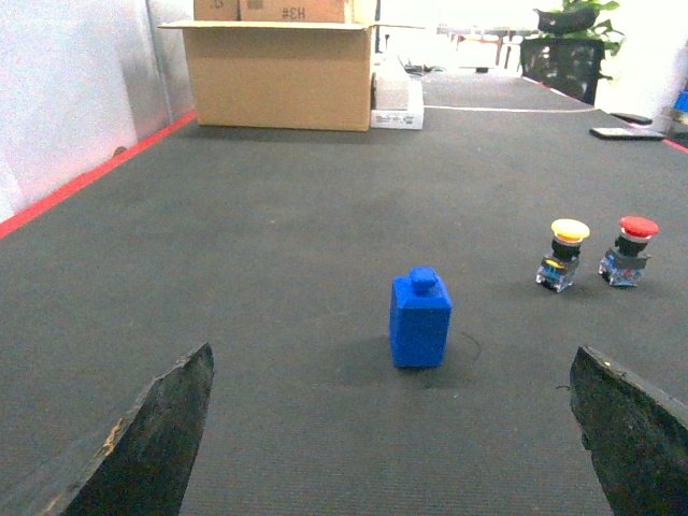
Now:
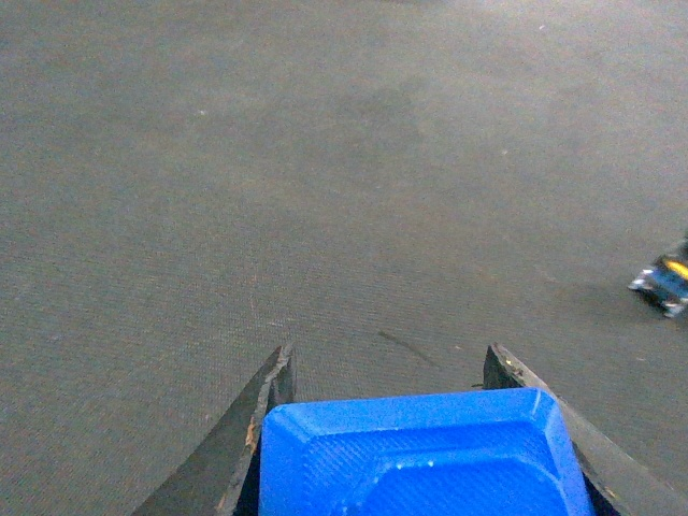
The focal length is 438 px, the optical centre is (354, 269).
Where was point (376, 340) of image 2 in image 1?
hidden
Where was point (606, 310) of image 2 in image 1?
[522, 292]
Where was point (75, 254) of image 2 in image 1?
[228, 293]
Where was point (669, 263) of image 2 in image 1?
[547, 261]
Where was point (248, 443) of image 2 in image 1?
on the gripper
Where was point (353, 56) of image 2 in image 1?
[355, 181]
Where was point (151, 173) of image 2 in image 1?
[253, 254]
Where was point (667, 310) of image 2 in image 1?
[556, 289]
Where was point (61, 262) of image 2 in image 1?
[222, 297]
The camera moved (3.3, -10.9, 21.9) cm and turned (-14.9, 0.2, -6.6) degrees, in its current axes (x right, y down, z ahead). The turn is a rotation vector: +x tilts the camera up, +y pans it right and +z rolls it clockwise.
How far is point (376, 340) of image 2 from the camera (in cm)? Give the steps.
Same point in image 1: hidden, so can't triangulate
Estimated depth ≈ 25.1 cm
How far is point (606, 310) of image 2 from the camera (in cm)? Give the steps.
Same point in image 1: (522, 292)
Lens distortion: small
Without the rotation = (522, 292) rotated by (14.9, -0.2, 6.6) degrees = (526, 197)
Disparity in y = 197 − 310 = -113 px
Pixels from centre = 197 − 269 = -72 px
Depth = (focal length × move down − pixels from centre × move ahead) / disparity = (438 × (-10.9) − (-72) × 21.9) / (-113) = (-4774.2 − (-1576.8)) / (-113) = -3197.4 / (-113) = 28.3 cm
